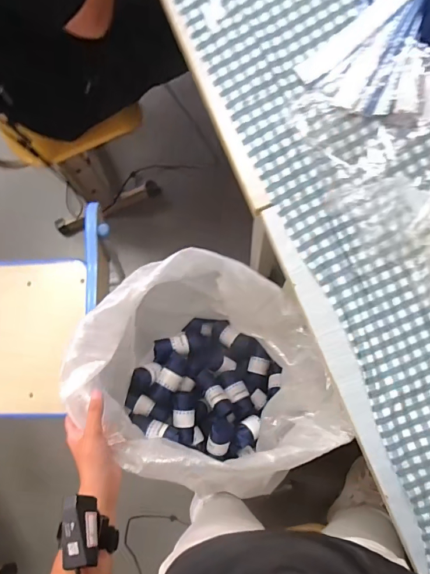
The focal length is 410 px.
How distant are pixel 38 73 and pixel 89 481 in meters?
0.864

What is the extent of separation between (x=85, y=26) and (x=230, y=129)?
1.066ft

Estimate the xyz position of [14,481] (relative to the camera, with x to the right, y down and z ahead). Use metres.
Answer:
(-0.748, 0.724, 1.351)

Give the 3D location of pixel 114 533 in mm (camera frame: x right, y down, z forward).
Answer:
(-115, 281, 408)

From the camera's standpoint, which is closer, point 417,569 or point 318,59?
point 417,569

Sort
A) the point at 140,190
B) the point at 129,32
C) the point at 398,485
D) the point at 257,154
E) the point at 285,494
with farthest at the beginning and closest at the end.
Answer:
the point at 140,190 > the point at 285,494 > the point at 129,32 > the point at 257,154 > the point at 398,485

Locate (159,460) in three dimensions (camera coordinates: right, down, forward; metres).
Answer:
(-0.070, 0.220, 0.474)

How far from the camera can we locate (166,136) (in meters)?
1.451

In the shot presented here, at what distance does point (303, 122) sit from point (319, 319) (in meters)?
0.285

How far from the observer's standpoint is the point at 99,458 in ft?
1.436

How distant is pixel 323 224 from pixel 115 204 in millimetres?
931

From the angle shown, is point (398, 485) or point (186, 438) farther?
point (186, 438)

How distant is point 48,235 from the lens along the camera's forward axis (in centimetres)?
214.3

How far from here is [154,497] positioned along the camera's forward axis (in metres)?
1.003

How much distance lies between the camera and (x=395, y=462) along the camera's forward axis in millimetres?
557

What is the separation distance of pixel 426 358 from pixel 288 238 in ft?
0.857

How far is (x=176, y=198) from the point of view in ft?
4.877

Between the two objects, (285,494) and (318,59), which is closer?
(318,59)

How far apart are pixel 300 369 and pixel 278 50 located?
1.537 feet

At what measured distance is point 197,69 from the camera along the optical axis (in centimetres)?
70.9

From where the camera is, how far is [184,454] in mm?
492

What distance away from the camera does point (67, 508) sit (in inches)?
14.12

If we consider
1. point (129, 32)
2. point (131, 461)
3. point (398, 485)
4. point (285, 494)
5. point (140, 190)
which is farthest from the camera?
point (140, 190)
